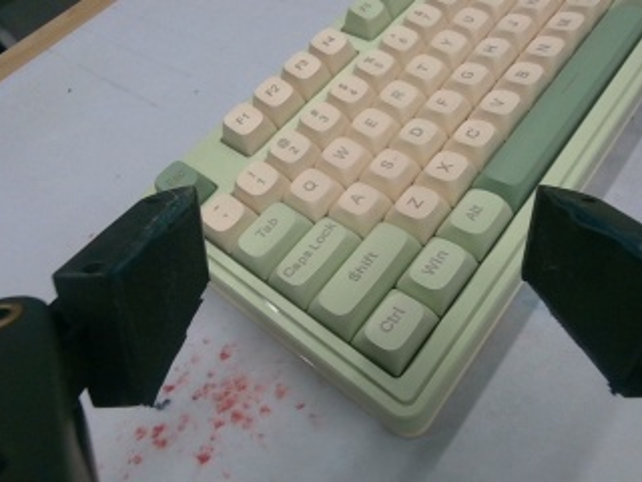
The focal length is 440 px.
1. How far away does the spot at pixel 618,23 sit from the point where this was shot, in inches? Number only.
7
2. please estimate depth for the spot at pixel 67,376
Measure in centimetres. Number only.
6
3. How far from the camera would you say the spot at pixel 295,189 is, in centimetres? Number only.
16
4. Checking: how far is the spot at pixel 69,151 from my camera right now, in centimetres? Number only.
27
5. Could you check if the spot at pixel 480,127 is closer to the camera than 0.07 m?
no
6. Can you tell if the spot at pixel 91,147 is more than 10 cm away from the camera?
yes
